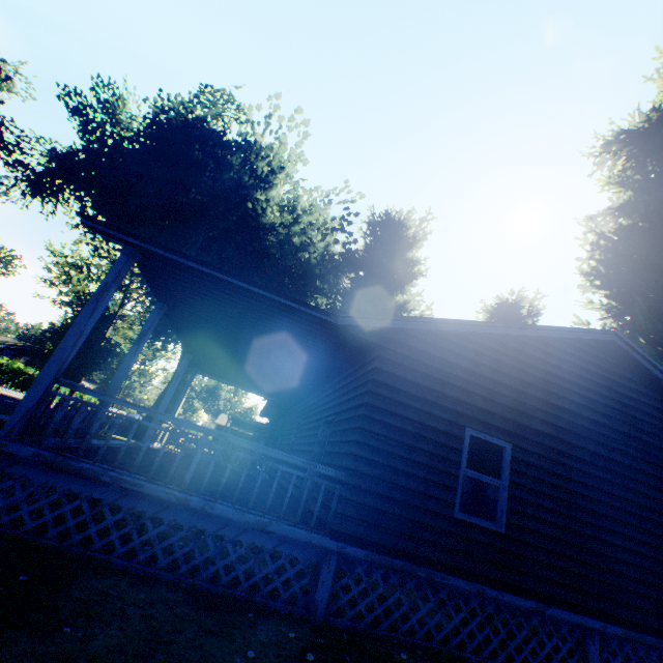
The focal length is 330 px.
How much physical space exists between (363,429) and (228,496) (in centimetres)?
315

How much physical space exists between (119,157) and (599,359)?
3892 centimetres

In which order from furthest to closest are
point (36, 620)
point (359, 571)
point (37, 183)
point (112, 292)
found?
point (37, 183), point (112, 292), point (359, 571), point (36, 620)

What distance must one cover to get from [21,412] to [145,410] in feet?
5.22

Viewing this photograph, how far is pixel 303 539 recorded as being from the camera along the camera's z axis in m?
5.05

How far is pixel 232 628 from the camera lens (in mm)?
3986

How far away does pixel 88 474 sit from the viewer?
4.62m

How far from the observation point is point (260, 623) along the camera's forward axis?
432 centimetres

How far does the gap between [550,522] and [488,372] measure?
9.76 ft

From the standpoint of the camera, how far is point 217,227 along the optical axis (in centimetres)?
2356

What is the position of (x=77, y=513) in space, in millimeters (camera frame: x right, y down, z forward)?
(-4567, 3265, 5953)

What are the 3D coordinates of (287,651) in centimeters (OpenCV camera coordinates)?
(-52, 375, 389)

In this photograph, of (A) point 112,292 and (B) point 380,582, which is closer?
(B) point 380,582

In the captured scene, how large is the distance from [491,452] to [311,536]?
8236 millimetres

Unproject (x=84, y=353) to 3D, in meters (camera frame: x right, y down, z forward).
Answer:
(-15.44, 1.39, 20.72)

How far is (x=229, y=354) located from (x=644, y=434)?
11.1 m

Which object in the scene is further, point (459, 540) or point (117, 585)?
point (459, 540)

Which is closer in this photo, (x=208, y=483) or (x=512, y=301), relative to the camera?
(x=208, y=483)

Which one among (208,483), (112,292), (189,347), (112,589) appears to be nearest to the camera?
(112,589)

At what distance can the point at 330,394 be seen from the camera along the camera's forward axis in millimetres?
9336

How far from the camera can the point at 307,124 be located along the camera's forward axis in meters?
26.2

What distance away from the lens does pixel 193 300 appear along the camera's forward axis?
7395mm

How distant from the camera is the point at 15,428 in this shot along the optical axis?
4.67 m
